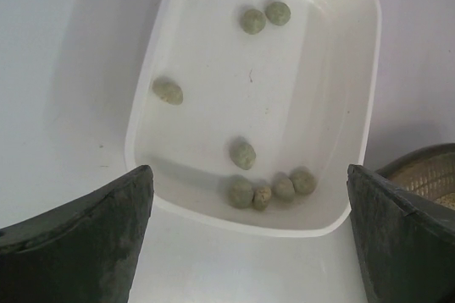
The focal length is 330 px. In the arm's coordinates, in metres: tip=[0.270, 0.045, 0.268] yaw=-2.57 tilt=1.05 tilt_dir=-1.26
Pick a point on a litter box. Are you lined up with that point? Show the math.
Litter box: pixel (288, 88)
Where the gripper would land if lowered vertically: (160, 172)
Gap right in the image ≈ 0.172 m
Gap up in the image ≈ 0.115 m
Image right, in the arm's axes = (cos(yaw), sin(yaw)) = (cos(-2.57), sin(-2.57)) = (-0.841, -0.541)
Image up, in the arm's axes = (-sin(yaw), cos(yaw)) = (0.541, -0.841)
Move = gap right × image right + gap up × image up = 0.172 × (-0.841, -0.541) + 0.115 × (0.541, -0.841) = (-0.082, -0.190) m
New position = tip + move = (0.270, 0.045) + (-0.082, -0.190) = (0.188, -0.145) m
Length of the move = √((-0.082)² + (-0.190)²) = 0.207 m
Lined up (within 0.02 m)? 0.207 ≥ 0.02, so no
